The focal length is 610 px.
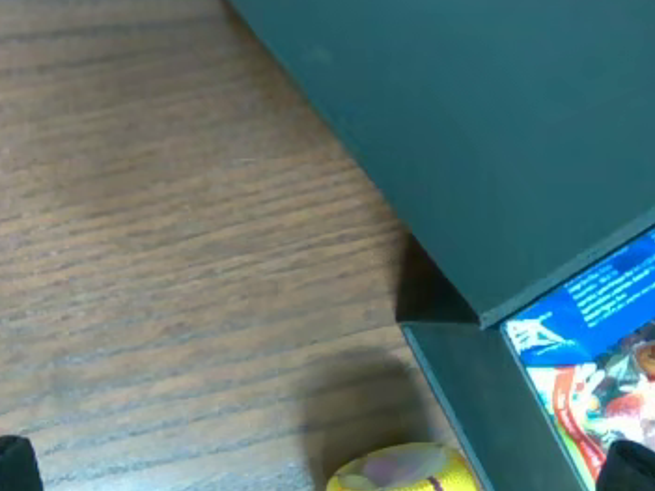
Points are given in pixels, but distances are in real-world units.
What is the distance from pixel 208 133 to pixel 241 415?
0.384 ft

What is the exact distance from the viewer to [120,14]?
250mm

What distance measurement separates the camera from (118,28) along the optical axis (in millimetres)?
249

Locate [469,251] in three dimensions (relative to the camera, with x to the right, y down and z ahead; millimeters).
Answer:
(41, 2, 176)

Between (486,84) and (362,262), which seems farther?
(362,262)

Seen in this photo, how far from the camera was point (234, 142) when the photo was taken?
0.837 feet

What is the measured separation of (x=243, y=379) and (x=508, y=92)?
0.149 m

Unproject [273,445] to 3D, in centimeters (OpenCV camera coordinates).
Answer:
(-2.2, 8.2, 24.6)

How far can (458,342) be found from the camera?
21.2 cm

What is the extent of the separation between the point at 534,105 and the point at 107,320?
0.583 ft

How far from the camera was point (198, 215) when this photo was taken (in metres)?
0.249

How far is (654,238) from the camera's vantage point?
22.2cm

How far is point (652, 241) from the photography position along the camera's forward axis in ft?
0.728

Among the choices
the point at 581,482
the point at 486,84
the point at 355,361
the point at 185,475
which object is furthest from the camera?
the point at 355,361

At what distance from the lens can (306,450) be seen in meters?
0.249

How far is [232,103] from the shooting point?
25.7cm

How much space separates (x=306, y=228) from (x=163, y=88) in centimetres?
8.3

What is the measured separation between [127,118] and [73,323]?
0.279 feet

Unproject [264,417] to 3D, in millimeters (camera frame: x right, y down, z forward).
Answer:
(-26, 70, 247)

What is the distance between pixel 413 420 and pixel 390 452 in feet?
0.088

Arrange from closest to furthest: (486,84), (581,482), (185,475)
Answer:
(581,482), (486,84), (185,475)

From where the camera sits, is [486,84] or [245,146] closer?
[486,84]

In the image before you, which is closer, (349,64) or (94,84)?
(349,64)
